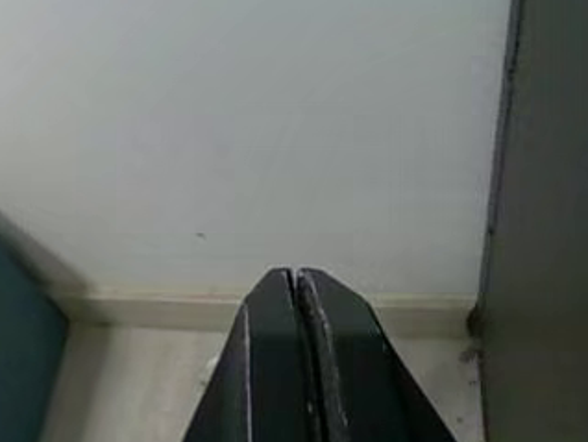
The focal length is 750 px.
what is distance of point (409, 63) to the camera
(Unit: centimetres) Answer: 51.2
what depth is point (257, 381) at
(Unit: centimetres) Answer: 7.9
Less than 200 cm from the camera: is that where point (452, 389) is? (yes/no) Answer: yes
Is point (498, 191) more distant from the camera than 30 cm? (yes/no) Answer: yes
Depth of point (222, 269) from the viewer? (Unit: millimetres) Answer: 776
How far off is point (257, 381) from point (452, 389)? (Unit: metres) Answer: 0.748
